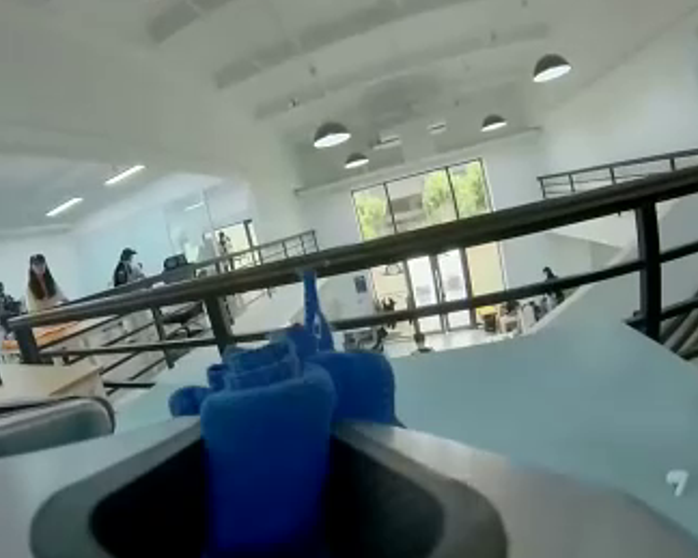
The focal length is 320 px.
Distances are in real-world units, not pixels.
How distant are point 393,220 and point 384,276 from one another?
1.39m

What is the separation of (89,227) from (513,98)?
9206 mm

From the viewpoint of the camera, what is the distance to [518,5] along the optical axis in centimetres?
371.1

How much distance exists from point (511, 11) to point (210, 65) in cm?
463.1

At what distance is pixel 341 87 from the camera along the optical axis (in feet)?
16.31

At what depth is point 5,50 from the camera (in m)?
1.16

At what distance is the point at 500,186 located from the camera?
6770mm

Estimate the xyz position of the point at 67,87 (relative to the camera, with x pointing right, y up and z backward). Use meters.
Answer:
(-2.376, 1.684, -1.806)

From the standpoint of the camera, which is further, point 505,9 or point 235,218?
point 235,218

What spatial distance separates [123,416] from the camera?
0.65m

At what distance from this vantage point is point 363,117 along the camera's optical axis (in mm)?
6233

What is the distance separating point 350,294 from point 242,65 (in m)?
5.41

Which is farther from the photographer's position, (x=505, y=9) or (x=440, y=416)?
(x=505, y=9)

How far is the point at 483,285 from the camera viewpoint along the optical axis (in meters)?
7.44

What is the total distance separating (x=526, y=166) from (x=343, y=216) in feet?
13.88

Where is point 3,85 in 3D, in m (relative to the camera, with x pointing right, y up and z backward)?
(-2.403, 1.392, -1.193)

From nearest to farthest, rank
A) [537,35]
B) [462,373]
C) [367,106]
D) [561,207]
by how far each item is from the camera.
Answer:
[462,373], [561,207], [537,35], [367,106]

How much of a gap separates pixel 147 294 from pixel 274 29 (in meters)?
4.04

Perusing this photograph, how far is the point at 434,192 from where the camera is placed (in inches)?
276.28

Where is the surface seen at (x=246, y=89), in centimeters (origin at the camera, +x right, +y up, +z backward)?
(-153.3, 306.1, -444.3)

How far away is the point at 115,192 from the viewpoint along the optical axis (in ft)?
16.08

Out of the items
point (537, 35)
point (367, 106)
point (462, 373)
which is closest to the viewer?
point (462, 373)
